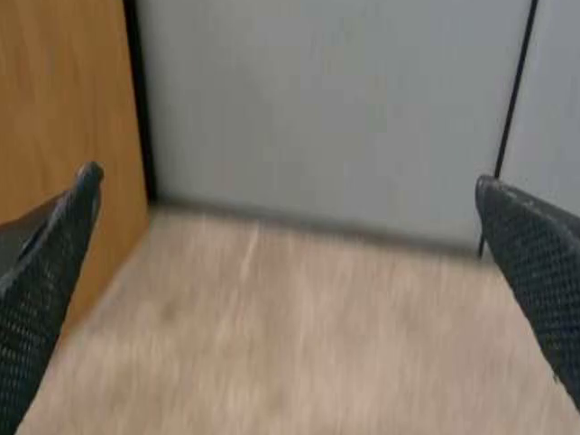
### How far away from the viewer does the spot at (283, 106) sit?
Approximately 67.1 cm.

### Give an estimate of the distance between the spot at (320, 363) and the spot at (84, 132).
Approximately 38.3 cm.

### I need to know which is nearer the camera, the spot at (84, 132) or the spot at (444, 205).
The spot at (84, 132).

### Does the spot at (415, 86) appear deeper in the image than the spot at (132, 364)?
Yes.

### Quick sanity check: the spot at (147, 90) more than 200 cm out from the camera?
No.

### distance camera the spot at (320, 363)
Approximately 55.1 cm.

